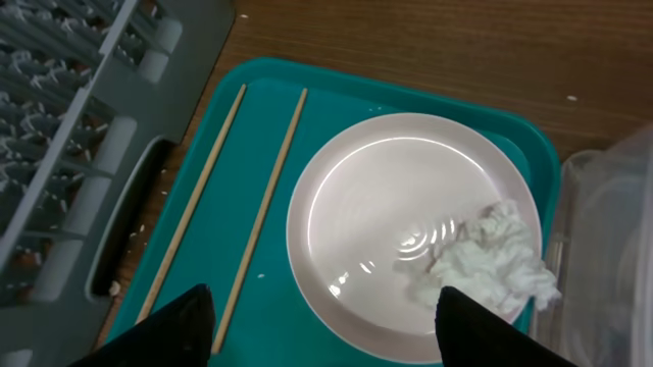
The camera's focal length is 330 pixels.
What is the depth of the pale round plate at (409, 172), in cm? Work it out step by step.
Actual size ≈ 18.5 cm
Edges: (322, 320), (484, 137)
Size in the image = √((484 - 322)² + (320 - 137)²) = 244 px
Depth = focal length × actual size / size in the image = 330 × 18.5 / 244 = 25.0 cm
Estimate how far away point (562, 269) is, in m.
0.23
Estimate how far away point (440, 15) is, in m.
0.31
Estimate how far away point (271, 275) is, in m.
0.28
